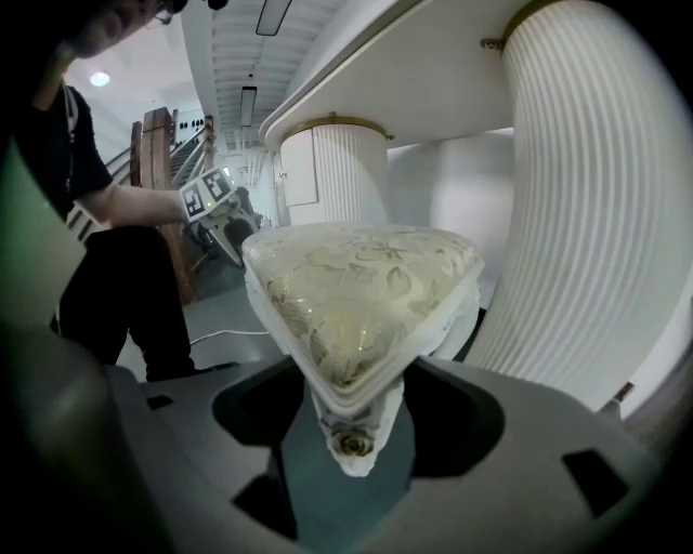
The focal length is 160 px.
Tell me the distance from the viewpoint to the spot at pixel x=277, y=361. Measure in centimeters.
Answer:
7.0cm.
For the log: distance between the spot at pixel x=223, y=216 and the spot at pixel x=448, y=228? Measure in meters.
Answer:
0.790m.
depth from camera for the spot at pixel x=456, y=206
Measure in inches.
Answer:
23.4in.
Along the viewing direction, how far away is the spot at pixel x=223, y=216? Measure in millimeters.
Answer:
267mm.
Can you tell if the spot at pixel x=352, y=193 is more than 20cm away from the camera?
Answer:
Yep.
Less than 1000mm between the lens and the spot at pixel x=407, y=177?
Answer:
Yep.
